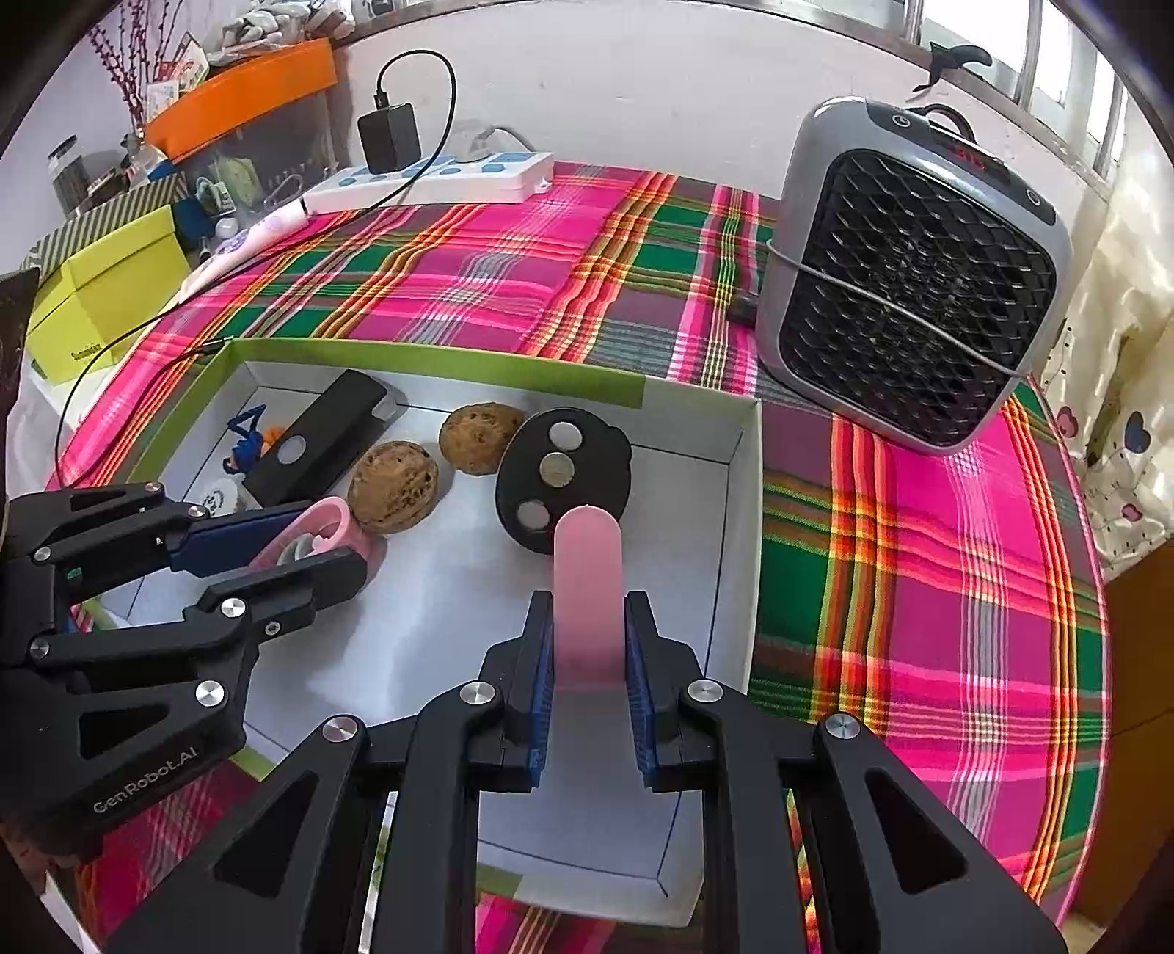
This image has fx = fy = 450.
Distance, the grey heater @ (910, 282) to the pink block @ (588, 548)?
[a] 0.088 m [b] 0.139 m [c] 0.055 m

[b]

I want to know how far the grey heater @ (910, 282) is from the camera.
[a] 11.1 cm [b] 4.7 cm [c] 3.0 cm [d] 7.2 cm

[a]

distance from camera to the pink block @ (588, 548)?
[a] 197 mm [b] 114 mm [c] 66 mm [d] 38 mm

[b]

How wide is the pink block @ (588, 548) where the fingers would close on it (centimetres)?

1.7 cm

